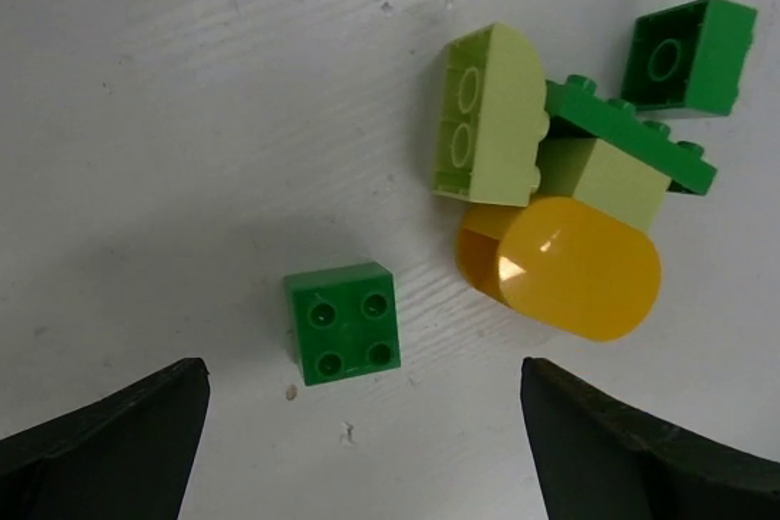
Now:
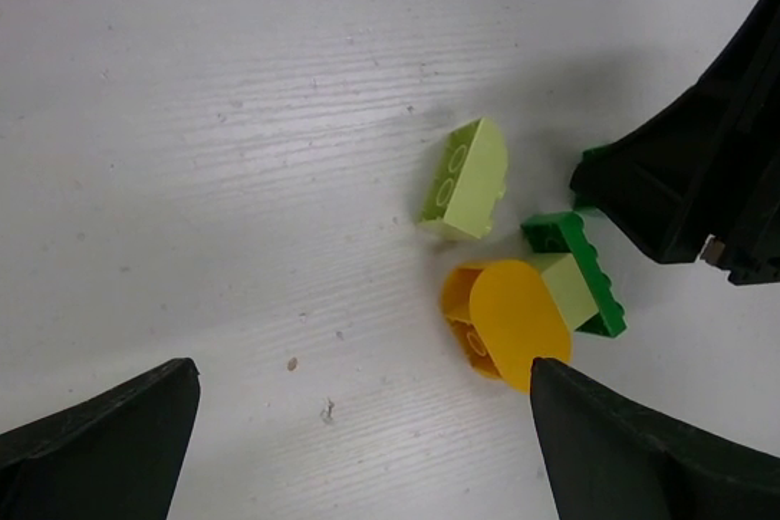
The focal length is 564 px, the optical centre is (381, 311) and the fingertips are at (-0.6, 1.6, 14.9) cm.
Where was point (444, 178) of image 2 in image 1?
[456, 121]
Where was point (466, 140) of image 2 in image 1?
[476, 59]
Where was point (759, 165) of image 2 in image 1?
out of view
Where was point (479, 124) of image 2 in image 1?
[490, 34]
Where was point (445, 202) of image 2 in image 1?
[467, 163]
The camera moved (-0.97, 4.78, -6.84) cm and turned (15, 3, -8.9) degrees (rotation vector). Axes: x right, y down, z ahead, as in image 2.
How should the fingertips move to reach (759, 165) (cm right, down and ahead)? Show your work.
Same point in image 1: out of view, so can't triangulate
Depth ≈ 19.1 cm
Right of the camera ≈ 13.0 cm
Down from the camera ≈ -5.0 cm
From the fingertips = (right, down, depth) - fingertips = (13.0, -5.0, 19.1) - (-0.6, 1.6, 14.9) = (13.6, -6.6, 4.2) cm
Is that point where the fingertips would close? no
